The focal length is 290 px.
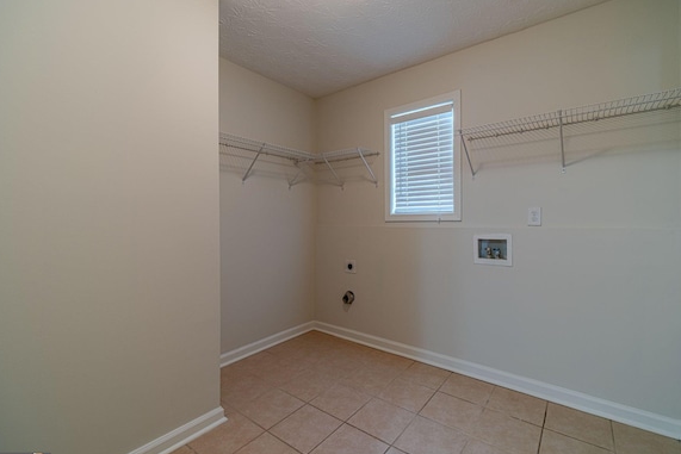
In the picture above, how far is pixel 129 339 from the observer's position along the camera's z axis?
1.41 metres

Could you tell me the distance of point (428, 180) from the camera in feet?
7.67

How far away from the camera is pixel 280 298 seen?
279 cm

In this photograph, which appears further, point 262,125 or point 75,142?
point 262,125

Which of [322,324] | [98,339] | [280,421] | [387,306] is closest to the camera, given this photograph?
[98,339]

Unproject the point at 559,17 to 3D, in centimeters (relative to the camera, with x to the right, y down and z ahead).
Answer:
(136, -129, 172)

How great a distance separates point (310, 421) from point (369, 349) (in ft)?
3.23

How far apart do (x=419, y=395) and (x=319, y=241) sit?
168cm

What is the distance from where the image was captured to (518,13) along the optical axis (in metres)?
1.71

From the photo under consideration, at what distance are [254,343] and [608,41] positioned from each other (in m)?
3.21

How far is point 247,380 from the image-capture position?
2.13 meters

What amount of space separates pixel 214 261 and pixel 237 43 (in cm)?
156

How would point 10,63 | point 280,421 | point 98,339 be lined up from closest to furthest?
point 10,63 → point 98,339 → point 280,421

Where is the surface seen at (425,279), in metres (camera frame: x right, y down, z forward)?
(0.68, 0.42, 2.31)

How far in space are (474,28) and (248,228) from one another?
220 centimetres

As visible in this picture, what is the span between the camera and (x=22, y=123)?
3.75 ft

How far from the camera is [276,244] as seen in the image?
2.75 meters

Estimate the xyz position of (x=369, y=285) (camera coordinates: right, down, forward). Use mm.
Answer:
(270, 528, 2662)

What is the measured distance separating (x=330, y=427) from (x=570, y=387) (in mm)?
1445

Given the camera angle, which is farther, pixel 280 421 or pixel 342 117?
pixel 342 117

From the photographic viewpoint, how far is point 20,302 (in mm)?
1151

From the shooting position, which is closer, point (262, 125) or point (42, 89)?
point (42, 89)

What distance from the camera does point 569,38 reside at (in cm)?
169
